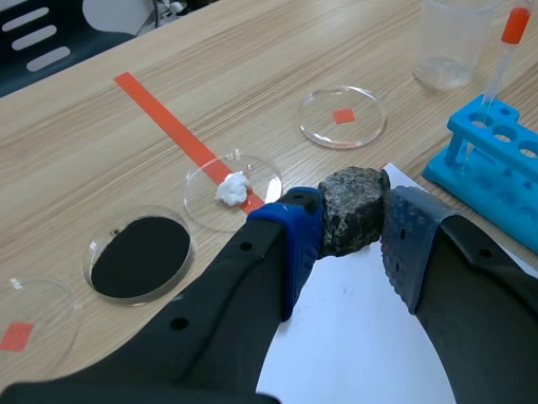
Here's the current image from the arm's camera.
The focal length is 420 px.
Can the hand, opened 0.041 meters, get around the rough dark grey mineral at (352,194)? yes
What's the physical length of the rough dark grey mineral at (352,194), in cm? ~3.0 centimeters
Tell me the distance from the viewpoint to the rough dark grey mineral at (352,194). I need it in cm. ~14.5 centimeters
